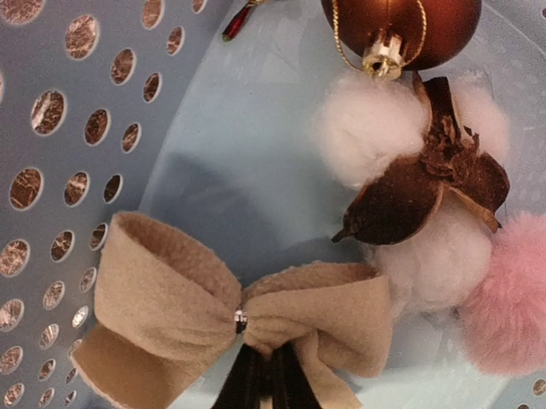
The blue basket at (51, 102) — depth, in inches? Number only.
1.6
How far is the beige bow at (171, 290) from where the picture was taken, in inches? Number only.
2.7
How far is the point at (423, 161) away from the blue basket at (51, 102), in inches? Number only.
3.2
